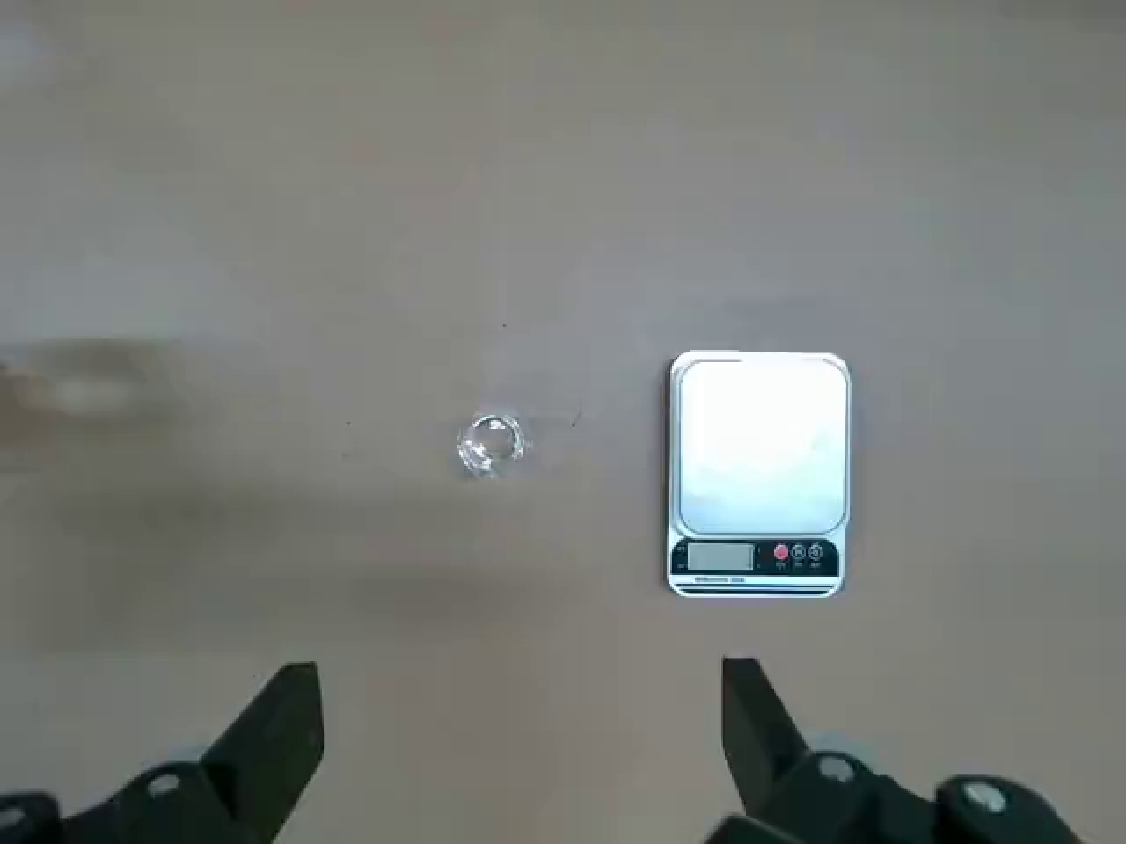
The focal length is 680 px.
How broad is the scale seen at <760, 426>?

145 millimeters or so.

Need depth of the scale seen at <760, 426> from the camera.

Roughly 546 millimeters.

